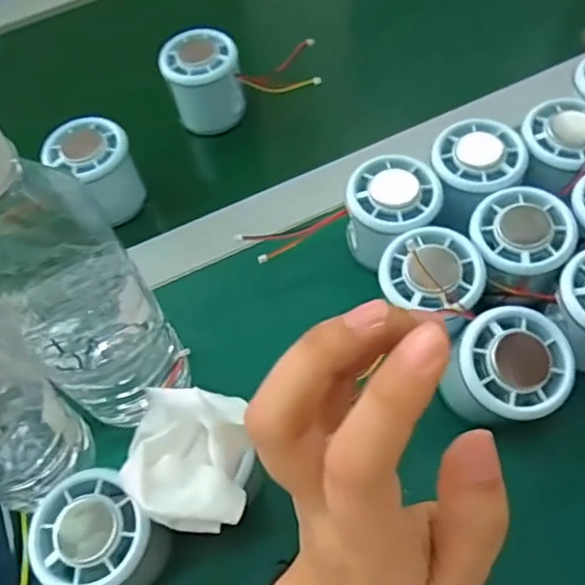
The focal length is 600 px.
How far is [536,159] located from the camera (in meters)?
0.372

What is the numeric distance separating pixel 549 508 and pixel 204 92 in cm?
36.4

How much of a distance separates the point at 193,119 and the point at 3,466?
28.5 centimetres

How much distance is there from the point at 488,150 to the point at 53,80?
19.99 inches

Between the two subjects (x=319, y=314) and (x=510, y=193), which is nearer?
(x=510, y=193)

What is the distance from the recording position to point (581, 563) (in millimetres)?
346

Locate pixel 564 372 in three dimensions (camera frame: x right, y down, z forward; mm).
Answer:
(137, 40, 301)

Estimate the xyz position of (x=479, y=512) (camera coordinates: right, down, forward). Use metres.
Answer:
(0.056, 0.065, 0.178)

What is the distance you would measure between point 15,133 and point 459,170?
509 millimetres

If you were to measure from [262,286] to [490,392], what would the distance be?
0.533 feet

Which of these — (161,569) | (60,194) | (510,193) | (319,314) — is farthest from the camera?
(319,314)

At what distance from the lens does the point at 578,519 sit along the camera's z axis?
352 millimetres

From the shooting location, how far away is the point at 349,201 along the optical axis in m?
0.363

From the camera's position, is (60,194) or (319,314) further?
(319,314)

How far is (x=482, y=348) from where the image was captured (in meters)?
0.306

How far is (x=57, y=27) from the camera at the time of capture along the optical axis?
65.0 centimetres

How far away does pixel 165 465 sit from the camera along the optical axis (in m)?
0.276

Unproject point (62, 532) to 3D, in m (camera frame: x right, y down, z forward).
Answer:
(-0.108, 0.112, 0.280)

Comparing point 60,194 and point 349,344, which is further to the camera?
point 60,194

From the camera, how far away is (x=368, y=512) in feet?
0.517

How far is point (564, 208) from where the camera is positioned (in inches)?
13.45

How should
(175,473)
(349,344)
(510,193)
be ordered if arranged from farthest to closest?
(510,193) > (175,473) > (349,344)

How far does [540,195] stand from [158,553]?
0.961 feet
